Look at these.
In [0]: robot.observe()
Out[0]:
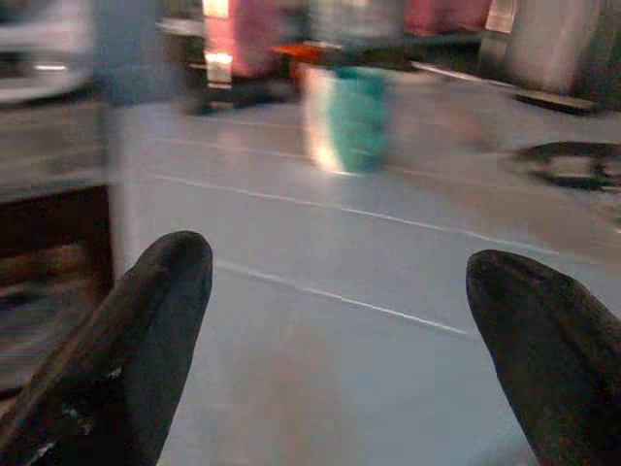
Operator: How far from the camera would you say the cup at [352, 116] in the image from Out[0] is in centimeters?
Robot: 35
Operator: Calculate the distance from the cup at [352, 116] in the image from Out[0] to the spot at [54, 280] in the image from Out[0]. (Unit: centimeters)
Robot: 89
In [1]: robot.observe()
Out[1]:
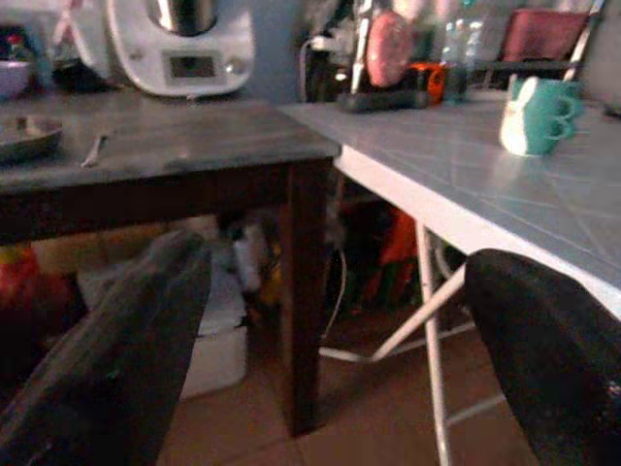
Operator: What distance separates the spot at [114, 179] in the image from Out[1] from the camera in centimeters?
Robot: 47
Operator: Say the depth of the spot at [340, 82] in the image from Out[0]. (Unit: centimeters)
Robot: 33
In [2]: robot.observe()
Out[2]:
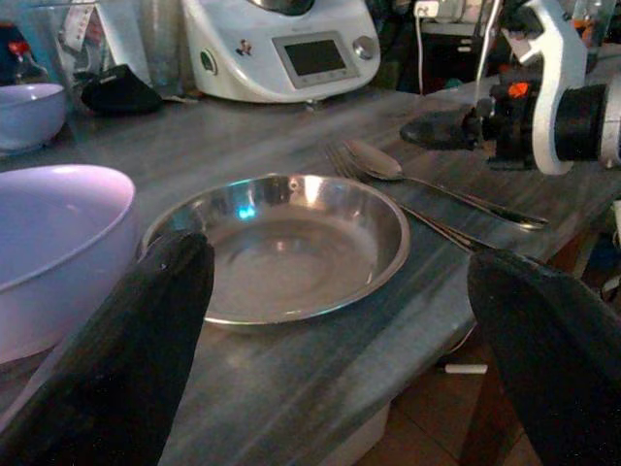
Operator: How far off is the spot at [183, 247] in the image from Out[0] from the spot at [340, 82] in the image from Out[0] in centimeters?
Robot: 28
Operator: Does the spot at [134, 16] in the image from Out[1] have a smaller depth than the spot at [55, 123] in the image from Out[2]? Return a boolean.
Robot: False
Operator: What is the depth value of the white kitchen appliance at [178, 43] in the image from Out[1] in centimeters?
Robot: 81
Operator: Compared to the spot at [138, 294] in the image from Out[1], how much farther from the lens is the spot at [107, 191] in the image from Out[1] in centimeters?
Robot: 40
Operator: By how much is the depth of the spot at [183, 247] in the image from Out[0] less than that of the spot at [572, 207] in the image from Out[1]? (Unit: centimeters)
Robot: 29
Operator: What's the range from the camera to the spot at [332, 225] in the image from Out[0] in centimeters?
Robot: 30
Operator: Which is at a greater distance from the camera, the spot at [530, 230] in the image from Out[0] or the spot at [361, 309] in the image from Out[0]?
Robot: spot at [530, 230] in the image from Out[0]
